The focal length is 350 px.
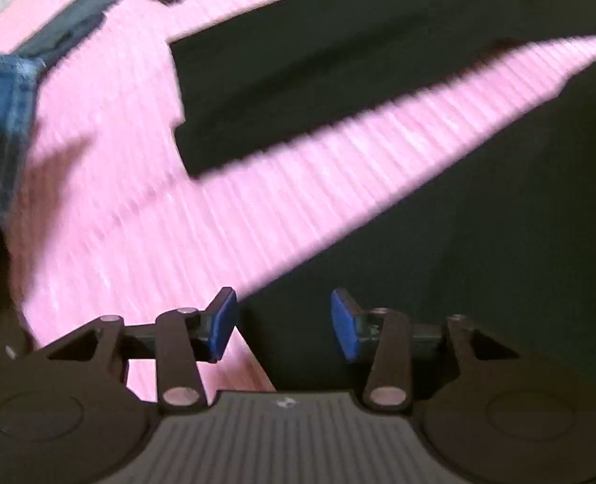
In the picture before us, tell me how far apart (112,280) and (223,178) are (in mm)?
125

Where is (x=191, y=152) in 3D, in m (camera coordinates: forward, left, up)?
(0.279, 0.086, 0.072)

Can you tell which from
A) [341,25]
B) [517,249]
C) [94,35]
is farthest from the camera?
[94,35]

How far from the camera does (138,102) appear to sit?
0.346 metres

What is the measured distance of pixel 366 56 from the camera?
285 millimetres

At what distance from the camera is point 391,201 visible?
0.238 metres

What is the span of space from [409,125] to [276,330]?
0.180m

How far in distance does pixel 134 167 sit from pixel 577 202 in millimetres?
379

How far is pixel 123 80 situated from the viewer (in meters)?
0.367

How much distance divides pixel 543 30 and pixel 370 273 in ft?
1.136

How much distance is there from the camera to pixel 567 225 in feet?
0.669

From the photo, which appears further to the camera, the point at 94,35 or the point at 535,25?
the point at 94,35

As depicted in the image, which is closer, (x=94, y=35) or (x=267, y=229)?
(x=267, y=229)

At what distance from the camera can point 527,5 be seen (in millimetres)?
292

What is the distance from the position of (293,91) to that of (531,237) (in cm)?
21.6

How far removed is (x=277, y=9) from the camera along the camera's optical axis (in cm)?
33.0

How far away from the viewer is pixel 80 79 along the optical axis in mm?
389

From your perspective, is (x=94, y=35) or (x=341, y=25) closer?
(x=341, y=25)

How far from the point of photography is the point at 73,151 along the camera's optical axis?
0.334m

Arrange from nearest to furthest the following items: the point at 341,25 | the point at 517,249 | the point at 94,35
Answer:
the point at 517,249
the point at 341,25
the point at 94,35

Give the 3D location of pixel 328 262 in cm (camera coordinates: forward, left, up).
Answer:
(22.8, -1.9, -1.3)

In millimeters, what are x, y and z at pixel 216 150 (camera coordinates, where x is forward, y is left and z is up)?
(277, 65, 72)

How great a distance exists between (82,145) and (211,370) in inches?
11.24
